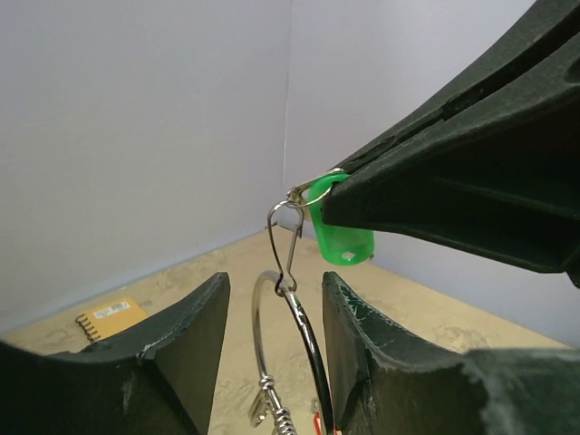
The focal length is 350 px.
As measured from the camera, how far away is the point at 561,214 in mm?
99

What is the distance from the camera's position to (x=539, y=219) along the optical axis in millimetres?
113

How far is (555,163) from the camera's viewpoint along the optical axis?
0.322ft

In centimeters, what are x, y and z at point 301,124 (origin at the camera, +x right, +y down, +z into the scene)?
(1.6, -23.1, 84.8)

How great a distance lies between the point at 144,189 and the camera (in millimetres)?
644

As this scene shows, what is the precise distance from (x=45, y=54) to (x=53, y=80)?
32mm

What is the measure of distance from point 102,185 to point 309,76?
1.617 feet

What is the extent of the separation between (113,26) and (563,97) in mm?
618

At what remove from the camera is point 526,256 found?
0.112 m

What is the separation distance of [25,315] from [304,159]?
626 millimetres

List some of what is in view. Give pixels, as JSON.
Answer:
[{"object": "keyring", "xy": [343, 237]}, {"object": "silver wire clip", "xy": [285, 246]}, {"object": "small silver key", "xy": [257, 412]}]

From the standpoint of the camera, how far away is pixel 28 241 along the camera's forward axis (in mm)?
526

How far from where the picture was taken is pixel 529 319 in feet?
2.023

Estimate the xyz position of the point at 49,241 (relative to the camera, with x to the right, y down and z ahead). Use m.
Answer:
(-0.385, 0.033, 0.547)

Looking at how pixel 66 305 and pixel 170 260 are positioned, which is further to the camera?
pixel 170 260

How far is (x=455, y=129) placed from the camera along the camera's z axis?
0.096 meters

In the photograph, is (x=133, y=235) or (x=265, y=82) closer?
(x=133, y=235)

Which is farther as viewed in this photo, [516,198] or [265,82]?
[265,82]
